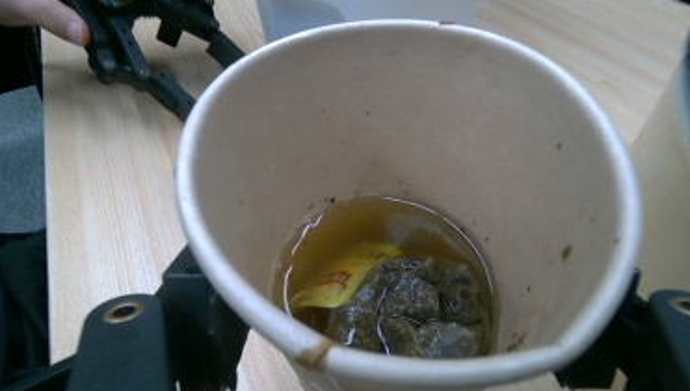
Can you estimate how far point <186, 15> is from point <127, 170>, in inches?
Answer: 5.2 in
Next, the distance between point <6, 226> and point <99, 228>. Answer in inches.
Answer: 45.8 in
Work out whether point <45, 337> or point <6, 226> is the more distant one.
Answer: point <6, 226>
Which is the far one, point <127, 170> or point <10, 151>?
Answer: point <10, 151>
Point <186, 15> farther than point <99, 228> by, in inches?
Answer: 2.7 in
